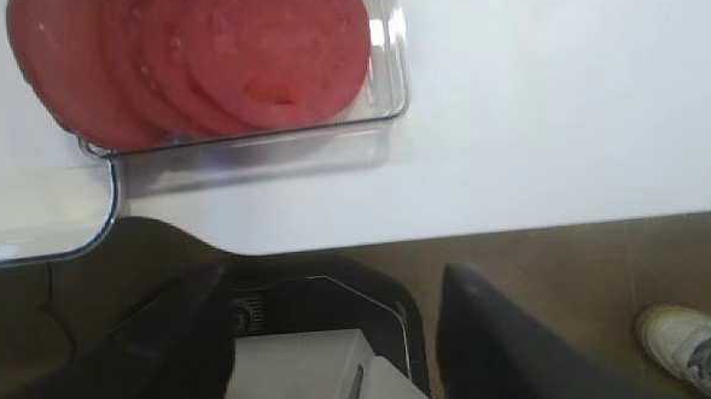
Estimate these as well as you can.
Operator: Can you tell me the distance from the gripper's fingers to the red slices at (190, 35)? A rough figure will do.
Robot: 160 mm
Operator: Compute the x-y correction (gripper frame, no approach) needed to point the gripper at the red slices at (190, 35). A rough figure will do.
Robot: left 58 mm and up 44 mm
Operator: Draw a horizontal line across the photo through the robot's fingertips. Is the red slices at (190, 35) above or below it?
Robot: above
